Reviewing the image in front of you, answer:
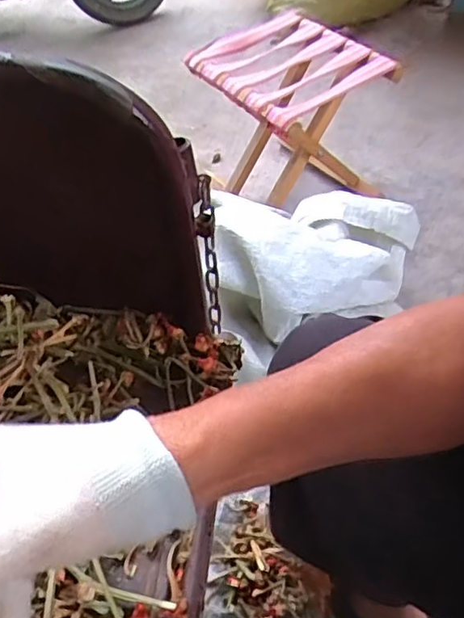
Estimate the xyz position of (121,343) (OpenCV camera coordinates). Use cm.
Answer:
(-8.5, 2.7, 46.3)

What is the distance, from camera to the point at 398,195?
4.152 ft

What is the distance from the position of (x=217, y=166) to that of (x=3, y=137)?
101.7 centimetres

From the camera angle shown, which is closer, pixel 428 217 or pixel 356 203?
pixel 356 203

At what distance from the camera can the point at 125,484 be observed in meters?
0.248

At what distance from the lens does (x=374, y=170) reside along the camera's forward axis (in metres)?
1.325

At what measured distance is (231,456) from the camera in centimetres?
27.9

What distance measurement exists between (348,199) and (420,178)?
1.610ft

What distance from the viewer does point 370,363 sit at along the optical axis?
1.039ft

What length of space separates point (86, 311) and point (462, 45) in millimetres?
1604

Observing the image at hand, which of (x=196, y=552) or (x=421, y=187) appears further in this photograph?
(x=421, y=187)

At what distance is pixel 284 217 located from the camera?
1.104 m

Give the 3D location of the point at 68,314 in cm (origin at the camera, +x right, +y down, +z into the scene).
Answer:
(-13.1, 0.4, 48.2)

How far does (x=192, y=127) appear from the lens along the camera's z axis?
139.0 cm

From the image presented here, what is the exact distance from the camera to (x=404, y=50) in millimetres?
1714

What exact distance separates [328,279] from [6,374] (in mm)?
457

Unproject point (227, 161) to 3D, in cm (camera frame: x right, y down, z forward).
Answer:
(-1.0, -34.0, 137.8)

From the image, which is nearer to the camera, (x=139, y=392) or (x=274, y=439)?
(x=274, y=439)

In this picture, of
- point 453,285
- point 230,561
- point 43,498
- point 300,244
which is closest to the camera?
point 43,498

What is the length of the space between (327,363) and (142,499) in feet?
0.390

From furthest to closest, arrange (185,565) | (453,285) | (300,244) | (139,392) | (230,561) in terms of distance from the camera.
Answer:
(453,285) > (300,244) > (230,561) > (139,392) > (185,565)

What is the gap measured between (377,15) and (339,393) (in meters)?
1.675

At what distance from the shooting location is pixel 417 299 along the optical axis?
3.378 ft
